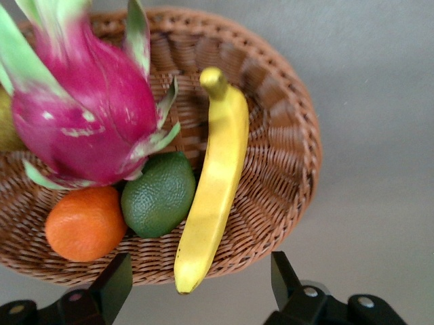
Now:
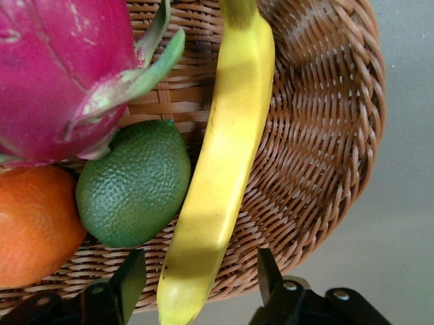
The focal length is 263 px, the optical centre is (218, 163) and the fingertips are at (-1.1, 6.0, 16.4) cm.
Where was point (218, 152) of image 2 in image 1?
[212, 172]
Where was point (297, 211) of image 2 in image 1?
[272, 212]
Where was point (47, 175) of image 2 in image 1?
[103, 190]
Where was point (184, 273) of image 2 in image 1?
[191, 253]
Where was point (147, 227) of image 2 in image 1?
[167, 223]
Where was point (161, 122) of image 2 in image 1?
[175, 154]
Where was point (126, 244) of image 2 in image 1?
[153, 234]
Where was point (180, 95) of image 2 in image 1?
[188, 133]
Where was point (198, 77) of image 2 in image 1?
[200, 120]
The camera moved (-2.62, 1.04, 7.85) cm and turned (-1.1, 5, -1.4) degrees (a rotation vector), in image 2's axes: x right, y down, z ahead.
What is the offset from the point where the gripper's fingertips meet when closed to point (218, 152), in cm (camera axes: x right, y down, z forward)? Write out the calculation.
Same point in image 1: (212, 172)
Lens distortion: small
With the camera's turn undone = (212, 172) rotated by (1.1, -5, 1.4) degrees = (189, 167)
Parallax in x = 189 - 218 = -29 px
Pixels from centre = 189 - 218 = -29 px
Depth = (focal length * move right - pixels from centre * move ahead) / parallax = (263 * (-2.62) - (-29) * 7.85) / (-29) = (-689.06 - (-227.65)) / (-29) = -461.41 / (-29) = 15.9 cm
Right of the camera = (x - centre x) * depth / focal length = (218 - 218) * 15.9 / 263 = 0.0 cm
Down from the camera = (y - centre y) * depth / focal length = (152 - 163) * 15.9 / 263 = -0.7 cm
Offset = (right, down, depth) - fingertips = (0.0, -0.7, 15.9) - (-1.1, 6.0, 16.4) = (1.1, -6.7, -0.5) cm
Would the fingertips close on that exact spot? no
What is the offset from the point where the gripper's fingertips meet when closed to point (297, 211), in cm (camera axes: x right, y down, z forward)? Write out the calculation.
Same point in image 1: (272, 212)
Lens distortion: small
With the camera's turn undone = (272, 212) rotated by (1.1, -5, 1.4) degrees = (247, 207)
Parallax in x = 247 - 297 = -50 px
Pixels from centre = 247 - 218 = 29 px
Depth = (focal length * move right - pixels from centre * move ahead) / parallax = (263 * (-2.62) - 29 * 7.85) / (-50) = (-689.06 - 227.65) / (-50) = -916.71 / (-50) = 18.3 cm
Right of the camera = (x - centre x) * depth / focal length = (297 - 218) * 18.3 / 263 = 5.5 cm
Down from the camera = (y - centre y) * depth / focal length = (211 - 163) * 18.3 / 263 = 3.3 cm
Offset = (right, down, depth) - fingertips = (5.5, 3.3, 18.3) - (-1.1, 6.0, 16.4) = (6.6, -2.7, 1.9) cm
Would the fingertips close on that exact spot? no
